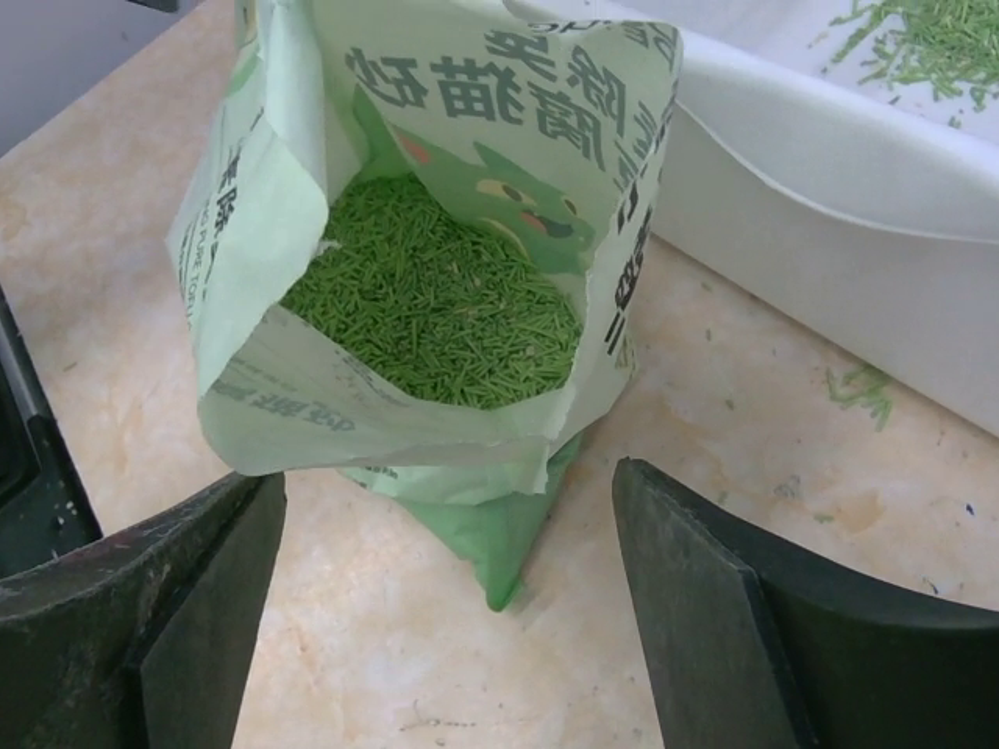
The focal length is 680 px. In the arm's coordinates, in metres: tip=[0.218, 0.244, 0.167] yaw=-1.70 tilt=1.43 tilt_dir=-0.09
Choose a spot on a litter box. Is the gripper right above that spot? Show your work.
Litter box: at (924, 222)
Spot straight below the gripper: (567, 622)
Offset right in the image ≈ 0.124 m
Offset up in the image ≈ 0.071 m
Image right, in the arm's axes = (cos(yaw), sin(yaw)) = (cos(-1.70), sin(-1.70)) = (-0.129, -0.992)
Image up, in the arm's axes = (-sin(yaw), cos(yaw)) = (0.992, -0.129)
Move = offset right × image right + offset up × image up = 0.124 × (-0.129, -0.992) + 0.071 × (0.992, -0.129) = (0.054, -0.132) m
New position = tip + move = (0.218, 0.244) + (0.054, -0.132) = (0.272, 0.112) m
Length of the move = √(0.054² + (-0.132)²) = 0.143 m
Lined up (within 0.02 m)? 0.143 ≥ 0.02, so no
